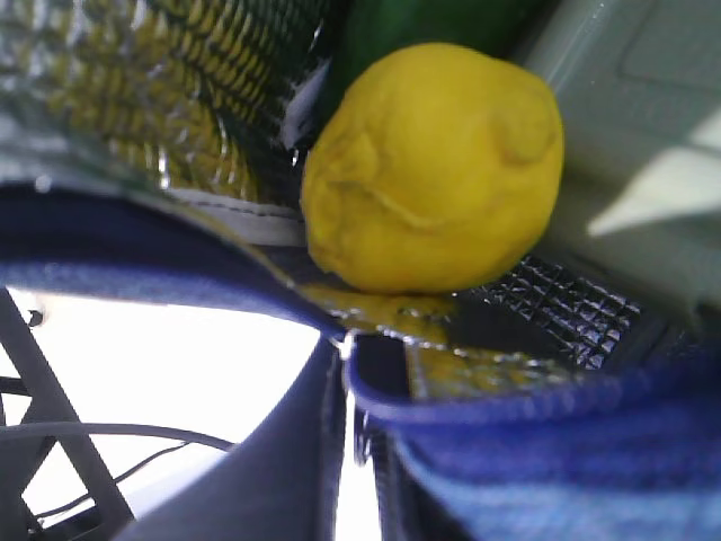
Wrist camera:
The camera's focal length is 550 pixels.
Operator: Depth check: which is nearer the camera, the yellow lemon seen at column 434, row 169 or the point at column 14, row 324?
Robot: Should be the yellow lemon seen at column 434, row 169.
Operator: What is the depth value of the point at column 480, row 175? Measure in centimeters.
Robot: 10.8 centimeters.
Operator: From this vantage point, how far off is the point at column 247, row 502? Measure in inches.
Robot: Roughly 2.4 inches.
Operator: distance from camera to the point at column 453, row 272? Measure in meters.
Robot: Its depth is about 0.120 meters.
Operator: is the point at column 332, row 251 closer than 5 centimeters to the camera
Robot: No.
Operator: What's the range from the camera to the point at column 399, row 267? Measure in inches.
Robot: About 4.7 inches.
